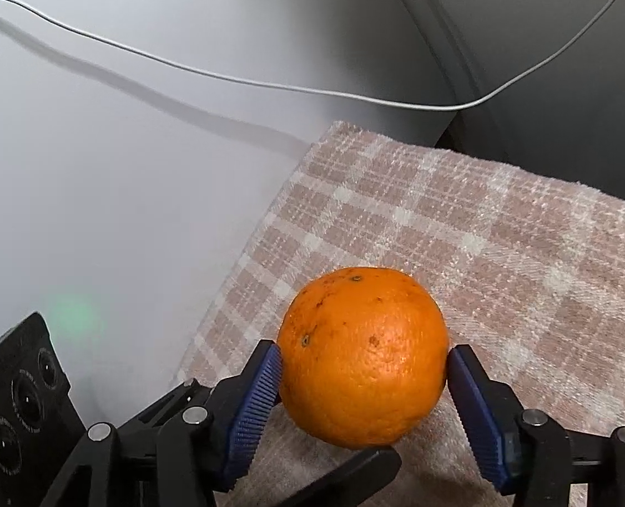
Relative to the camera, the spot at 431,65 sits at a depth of 0.311 meters.
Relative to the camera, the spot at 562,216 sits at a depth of 0.128 meters.
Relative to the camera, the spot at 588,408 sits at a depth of 0.090 meters.
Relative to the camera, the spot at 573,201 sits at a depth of 0.127 meters.
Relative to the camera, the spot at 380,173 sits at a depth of 0.215 meters.
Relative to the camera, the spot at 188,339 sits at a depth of 0.280 meters.
